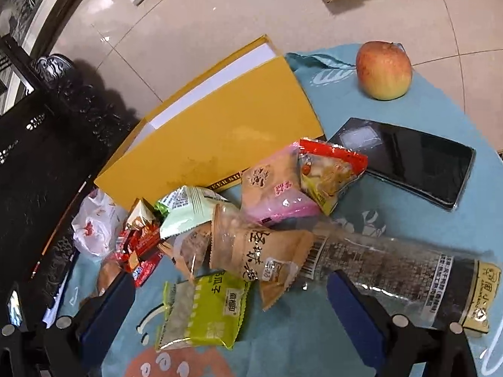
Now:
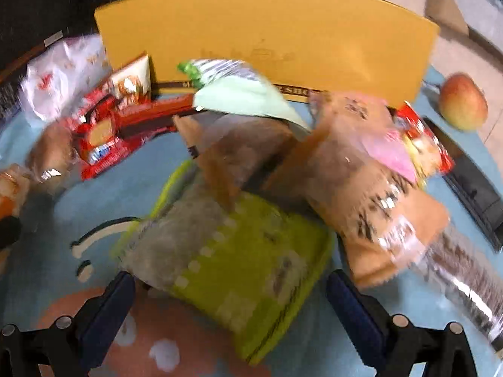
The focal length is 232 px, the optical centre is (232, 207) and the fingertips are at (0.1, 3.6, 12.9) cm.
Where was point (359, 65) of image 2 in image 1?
[255, 134]
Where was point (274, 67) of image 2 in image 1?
[212, 170]
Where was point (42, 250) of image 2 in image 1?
[122, 334]
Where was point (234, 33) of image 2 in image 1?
[174, 166]
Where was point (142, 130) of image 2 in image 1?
[153, 252]
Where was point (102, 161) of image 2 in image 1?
[141, 276]
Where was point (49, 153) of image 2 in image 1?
[109, 278]
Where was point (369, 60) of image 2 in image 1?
[259, 127]
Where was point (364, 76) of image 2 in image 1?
[263, 139]
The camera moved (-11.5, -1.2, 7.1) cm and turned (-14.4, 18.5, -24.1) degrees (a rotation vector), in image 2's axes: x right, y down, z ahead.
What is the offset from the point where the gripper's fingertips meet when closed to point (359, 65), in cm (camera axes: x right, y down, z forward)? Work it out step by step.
In image 1: (255, 134)
Lens distortion: too large to triangulate
Depth by eye ≈ 15.0 cm
Right of the camera ≈ 10.9 cm
Down from the camera ≈ -12.2 cm
From the fingertips = (right, down, depth) - fingertips = (10.9, -12.2, 15.0) - (0.1, 3.6, 12.9) = (10.8, -15.8, 2.1) cm
Is that point where the fingertips would close? no
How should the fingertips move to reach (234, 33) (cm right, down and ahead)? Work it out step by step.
In image 1: (174, 166)
Lens distortion: significant, but it mostly cancels in the depth
Without the rotation = (174, 166) rotated by (14.4, -18.5, 24.1) degrees = (118, 48)
Parallax in x = 118 - 234 = -116 px
Pixels from centre = 118 - 232 = -114 px
Depth = (focal length * move right - pixels from centre * move ahead) / parallax = (232 * (-11.5) - (-114) * 7.1) / (-116) = (-2668 - (-809.4)) / (-116) = -1858.6 / (-116) = 16.0 cm
Right of the camera ≈ 0.2 cm
Down from the camera ≈ -15.1 cm
From the fingertips = (right, down, depth) - fingertips = (0.2, -15.1, 16.0) - (0.1, 3.6, 12.9) = (0.1, -18.7, 3.1) cm
Is that point where the fingertips would close? no
